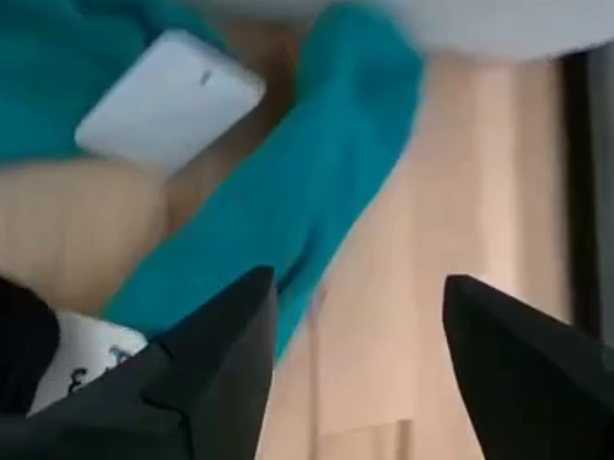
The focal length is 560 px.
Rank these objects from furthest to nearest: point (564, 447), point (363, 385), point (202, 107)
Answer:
point (363, 385) > point (202, 107) > point (564, 447)

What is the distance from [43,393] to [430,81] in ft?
0.60

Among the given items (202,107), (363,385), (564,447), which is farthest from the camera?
(363,385)

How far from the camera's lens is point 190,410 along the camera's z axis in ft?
0.20

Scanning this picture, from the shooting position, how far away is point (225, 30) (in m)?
0.19

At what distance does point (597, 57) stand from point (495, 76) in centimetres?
5.6

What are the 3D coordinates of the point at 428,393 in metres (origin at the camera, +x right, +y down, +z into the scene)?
(0.049, 0.066, 0.230)

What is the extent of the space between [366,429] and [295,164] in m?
0.11

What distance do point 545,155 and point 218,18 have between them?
16.7cm

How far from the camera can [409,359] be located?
0.23 meters

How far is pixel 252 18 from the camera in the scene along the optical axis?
196mm

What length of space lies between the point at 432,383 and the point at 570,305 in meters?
0.09

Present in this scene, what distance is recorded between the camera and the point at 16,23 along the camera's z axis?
0.477ft

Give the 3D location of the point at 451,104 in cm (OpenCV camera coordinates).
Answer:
(6.2, -5.4, 23.9)

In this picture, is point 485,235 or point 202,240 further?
point 485,235

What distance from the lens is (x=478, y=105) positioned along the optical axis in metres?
0.25

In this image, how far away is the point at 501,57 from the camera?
24.4cm

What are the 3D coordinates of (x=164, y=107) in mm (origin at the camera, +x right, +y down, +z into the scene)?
(-40, -35, 158)

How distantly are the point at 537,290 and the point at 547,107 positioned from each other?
87 millimetres

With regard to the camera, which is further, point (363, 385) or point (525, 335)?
point (363, 385)

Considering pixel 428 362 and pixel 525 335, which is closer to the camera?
pixel 525 335

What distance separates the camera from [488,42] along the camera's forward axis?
22.4 centimetres

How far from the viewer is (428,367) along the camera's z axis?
23.0 centimetres
